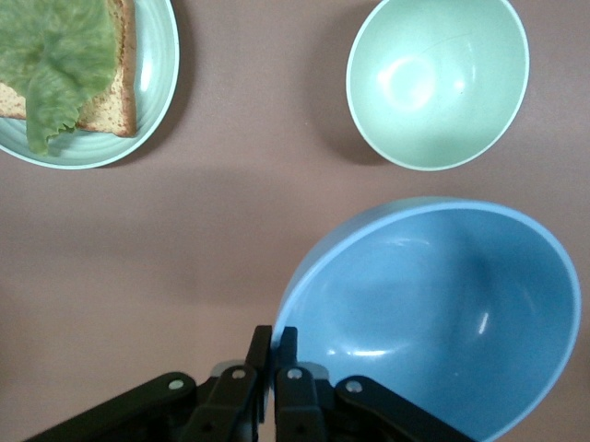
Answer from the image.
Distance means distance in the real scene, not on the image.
**Could you work out the distance between the spot at pixel (300, 109) and the spot at pixel (494, 121)?**
15.9 centimeters

**What's the z-distance of the spot at pixel (504, 367) from the camera?**
16.6 centimeters

**Distance of the spot at pixel (300, 109) from the lens?**
31.9 centimeters

**camera to the spot at pixel (126, 219) distance pls**
34.4 centimeters

**Compute the norm of the vector from the spot at pixel (430, 53) to the spot at pixel (558, 38).**
11.6 centimeters

**Give the depth of the spot at pixel (558, 38) relative to the camera.**
30.7 centimeters

**Which one is more in the foreground, the spot at pixel (233, 189) or the spot at pixel (494, 121)?**
the spot at pixel (494, 121)

**what depth is the spot at pixel (430, 53) at**
29.8 centimeters

